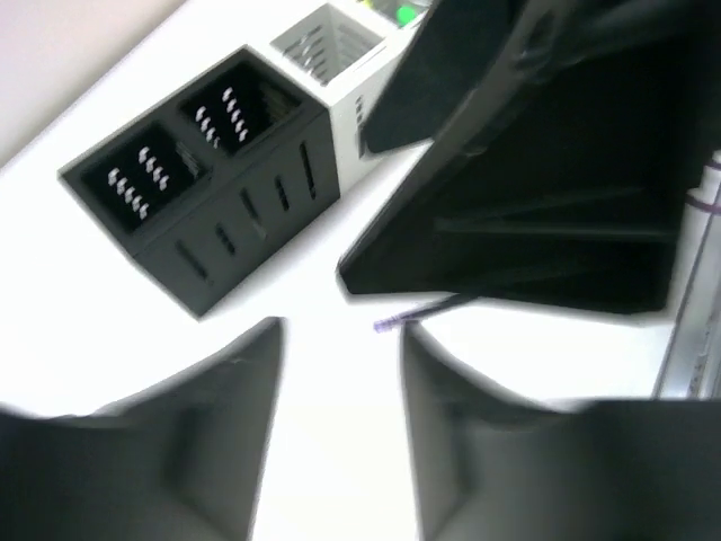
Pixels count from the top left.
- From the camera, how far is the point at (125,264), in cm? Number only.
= 43.9
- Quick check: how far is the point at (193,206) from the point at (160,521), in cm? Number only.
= 27.6
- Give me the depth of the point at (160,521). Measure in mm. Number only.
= 63
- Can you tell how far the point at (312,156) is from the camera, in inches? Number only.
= 14.6
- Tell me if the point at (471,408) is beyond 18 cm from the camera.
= no
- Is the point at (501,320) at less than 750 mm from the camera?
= yes
